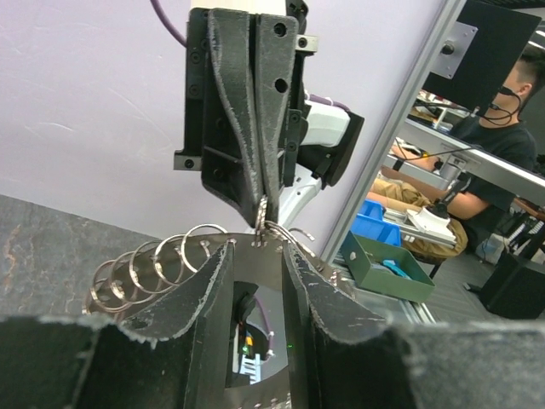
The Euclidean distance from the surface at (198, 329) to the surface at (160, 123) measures 0.756 m.
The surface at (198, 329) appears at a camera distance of 0.069 m.
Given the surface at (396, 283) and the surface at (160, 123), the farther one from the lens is the surface at (396, 283).
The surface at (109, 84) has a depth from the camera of 0.728 m.
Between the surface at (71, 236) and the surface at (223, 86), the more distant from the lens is the surface at (71, 236).
